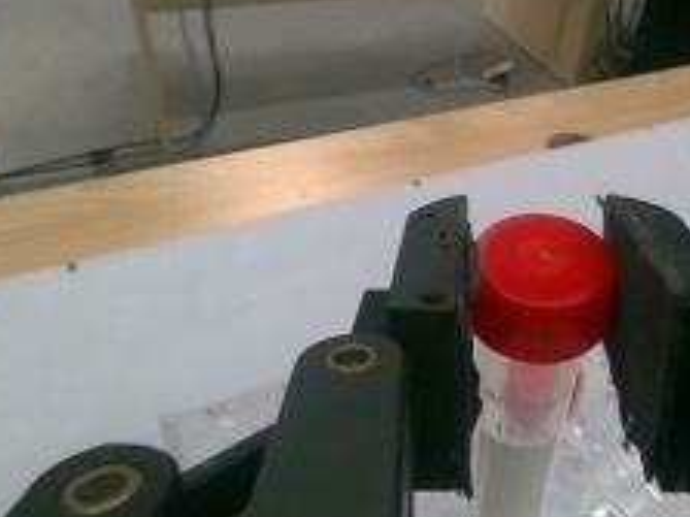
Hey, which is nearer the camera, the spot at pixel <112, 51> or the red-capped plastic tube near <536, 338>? red-capped plastic tube near <536, 338>
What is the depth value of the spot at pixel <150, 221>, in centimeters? 43.5
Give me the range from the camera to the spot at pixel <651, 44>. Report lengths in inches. 55.6
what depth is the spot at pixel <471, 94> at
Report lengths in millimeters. 1896
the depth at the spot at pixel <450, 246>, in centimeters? 9.0
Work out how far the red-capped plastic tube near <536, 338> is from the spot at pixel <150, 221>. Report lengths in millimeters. 372
